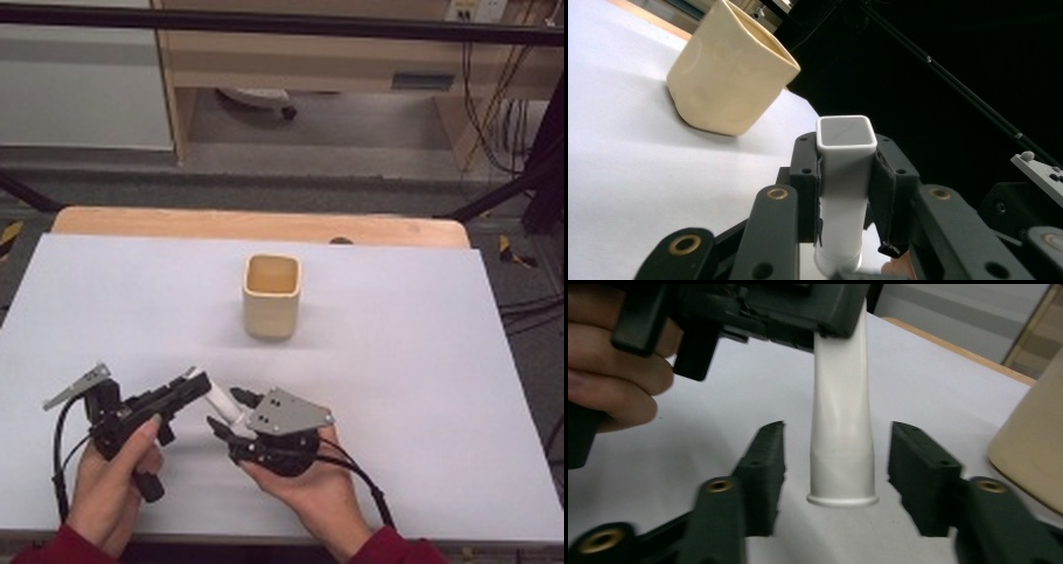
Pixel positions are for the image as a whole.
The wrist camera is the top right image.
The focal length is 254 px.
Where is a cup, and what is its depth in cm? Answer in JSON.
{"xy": [727, 76], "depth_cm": 22.2}
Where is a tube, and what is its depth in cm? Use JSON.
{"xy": [846, 157], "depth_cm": 9.0}
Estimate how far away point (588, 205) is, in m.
0.14
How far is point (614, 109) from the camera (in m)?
0.20
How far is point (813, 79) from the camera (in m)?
1.62
